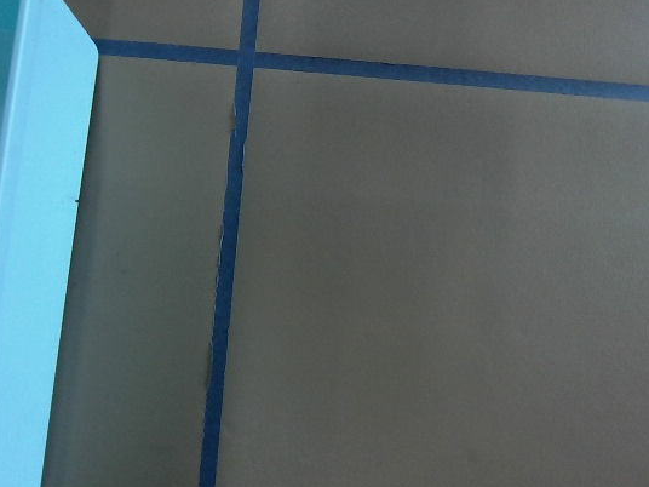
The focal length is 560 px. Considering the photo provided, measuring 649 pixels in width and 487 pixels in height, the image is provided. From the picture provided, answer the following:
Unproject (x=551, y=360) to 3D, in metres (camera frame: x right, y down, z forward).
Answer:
(0.141, 0.072, 0.350)

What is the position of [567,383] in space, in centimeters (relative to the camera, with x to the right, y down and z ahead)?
(15.0, 8.7, 35.0)

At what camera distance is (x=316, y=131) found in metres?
0.35

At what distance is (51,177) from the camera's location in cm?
29.6

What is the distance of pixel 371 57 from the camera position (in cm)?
35.2

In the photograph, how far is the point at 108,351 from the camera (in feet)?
1.14

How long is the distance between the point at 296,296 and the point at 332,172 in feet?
0.26

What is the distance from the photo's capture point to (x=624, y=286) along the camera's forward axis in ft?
1.15

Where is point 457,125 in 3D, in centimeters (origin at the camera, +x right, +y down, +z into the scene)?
(8.4, -7.5, 35.2)

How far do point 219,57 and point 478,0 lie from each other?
16.9 centimetres

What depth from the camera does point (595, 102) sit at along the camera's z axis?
0.35 meters

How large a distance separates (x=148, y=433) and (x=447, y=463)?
18.4 cm

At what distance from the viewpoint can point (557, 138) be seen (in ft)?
1.16

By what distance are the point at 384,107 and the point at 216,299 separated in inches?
6.31

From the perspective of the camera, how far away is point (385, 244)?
35.0 centimetres

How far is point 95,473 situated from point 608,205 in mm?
358

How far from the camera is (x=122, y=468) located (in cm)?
34.5

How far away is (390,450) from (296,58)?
9.87 inches
